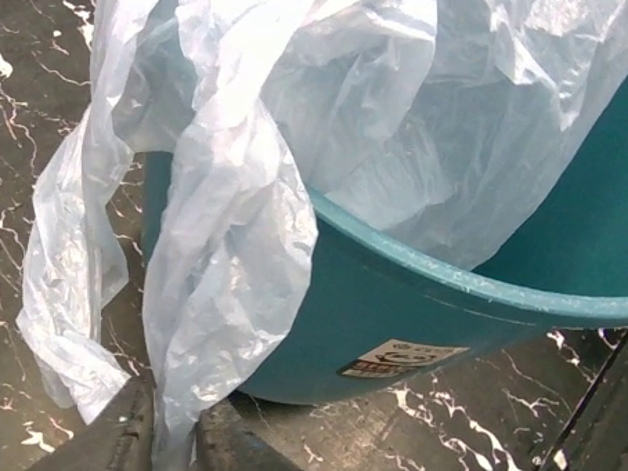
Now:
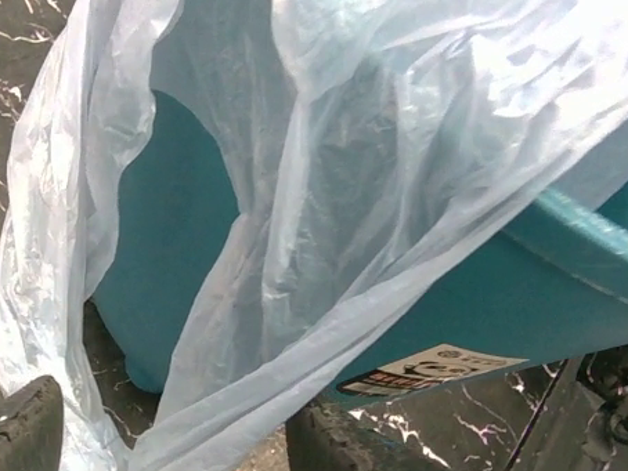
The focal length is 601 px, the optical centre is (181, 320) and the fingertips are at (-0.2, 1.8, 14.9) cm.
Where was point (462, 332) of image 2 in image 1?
[396, 331]
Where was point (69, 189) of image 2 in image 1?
[77, 228]
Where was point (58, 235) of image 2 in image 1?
[71, 265]
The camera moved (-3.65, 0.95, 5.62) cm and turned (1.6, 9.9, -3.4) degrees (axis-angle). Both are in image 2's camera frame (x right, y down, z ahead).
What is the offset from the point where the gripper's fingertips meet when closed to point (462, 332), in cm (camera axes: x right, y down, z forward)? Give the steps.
Same point in image 1: (396, 331)
Lens distortion: small
Without the rotation = (396, 331) rotated by (-1.6, -9.9, 3.4) degrees = (283, 356)
Shift in x = 283 - 462 = -179 px
Pixels from centre = 283 - 181 = 102 px
Depth = (focal length × move right - pixels from centre × move ahead) / shift = (601 × (-3.65) - 102 × 5.62) / (-179) = (-2193.65 - 573.24) / (-179) = -2766.89 / (-179) = 15.5 cm
Right of the camera = (x - centre x) × depth / focal length = (462 - 181) × 15.5 / 601 = 7.2 cm
Down from the camera = (y - centre y) × depth / focal length = (332 - 320) × 15.5 / 601 = 0.3 cm
Offset = (right, down, depth) - fingertips = (7.2, 0.3, 15.5) - (-0.2, 1.8, 14.9) = (7.4, -1.5, 0.6) cm
Is that point where the fingertips would close? no
